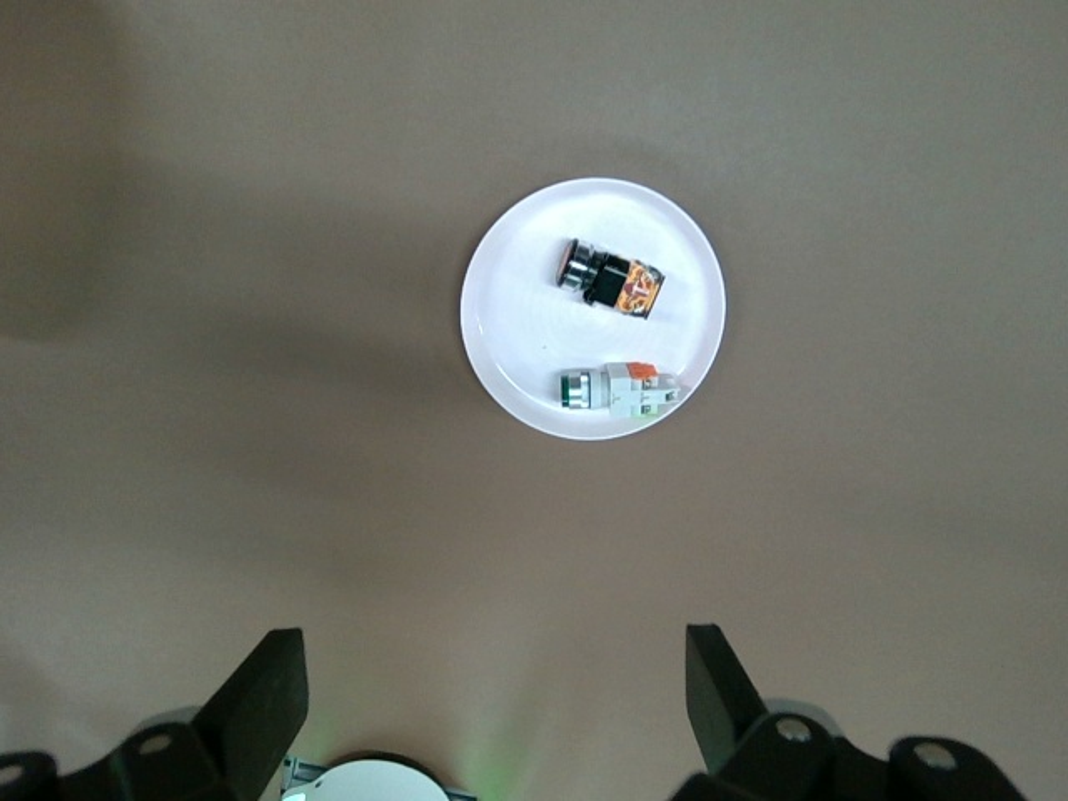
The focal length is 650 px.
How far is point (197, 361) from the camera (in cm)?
48.0
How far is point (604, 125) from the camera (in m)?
0.425
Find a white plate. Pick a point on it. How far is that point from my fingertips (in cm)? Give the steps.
Where the fingertips would meet: pixel (495, 638), depth ≈ 16.4 cm
White plate: pixel (528, 329), depth ≈ 46.7 cm
Forward = object depth - fingertip depth = 46.7 - 16.4 = 30.3 cm
Right of the fingertips ≈ 0.4 cm
Down from the fingertips ≈ -11.3 cm
Total distance = √(forward² + right² + down²) = √(30.3² + 0.4² + (-11.3)²) = 32.3 cm
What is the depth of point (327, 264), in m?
0.456
